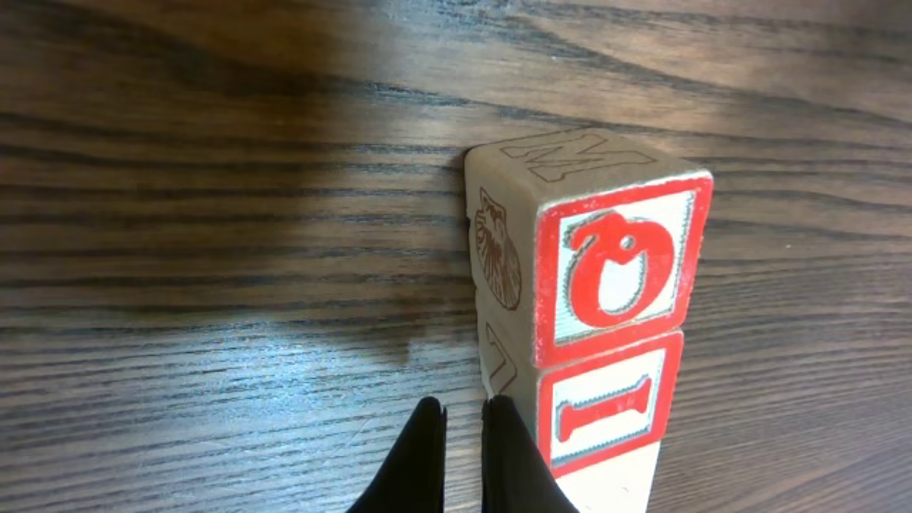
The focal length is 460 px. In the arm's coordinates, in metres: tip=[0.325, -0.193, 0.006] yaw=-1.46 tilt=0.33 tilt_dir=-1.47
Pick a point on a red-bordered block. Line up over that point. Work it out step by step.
Red-bordered block: pixel (619, 240)
Where the gripper would land: (433, 372)
Offset right in the image ≈ 0.021 m
Offset up in the image ≈ 0.044 m
Image right, in the arm's axes = (cos(yaw), sin(yaw)) = (cos(-1.46), sin(-1.46)) = (0.111, -0.994)
Image up, in the arm's axes = (-sin(yaw), cos(yaw)) = (0.994, 0.111)
Move = offset right × image right + offset up × image up = 0.021 × (0.111, -0.994) + 0.044 × (0.994, 0.111) = (0.046, -0.016) m
Goal = tip + move = (0.325, -0.193) + (0.046, -0.016) = (0.371, -0.209) m
Distance to move = √(0.046² + (-0.016)²) = 0.049 m
Lined up already (within 0.02 m)? 0.049 ≥ 0.02, so no
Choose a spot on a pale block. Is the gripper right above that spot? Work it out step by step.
Pale block: pixel (587, 207)
Where the gripper would land: (433, 372)
Offset right in the image ≈ 0.015 m
Offset up in the image ≈ 0.050 m
Image right, in the arm's axes = (cos(yaw), sin(yaw)) = (cos(-1.46), sin(-1.46)) = (0.111, -0.994)
Image up, in the arm's axes = (-sin(yaw), cos(yaw)) = (0.994, 0.111)
Move = offset right × image right + offset up × image up = 0.015 × (0.111, -0.994) + 0.050 × (0.994, 0.111) = (0.051, -0.009) m
Goal = tip + move = (0.325, -0.193) + (0.051, -0.009) = (0.376, -0.202) m
Distance to move = √(0.051² + (-0.009)²) = 0.052 m
Lined up (within 0.02 m)? 0.052 ≥ 0.02, so no
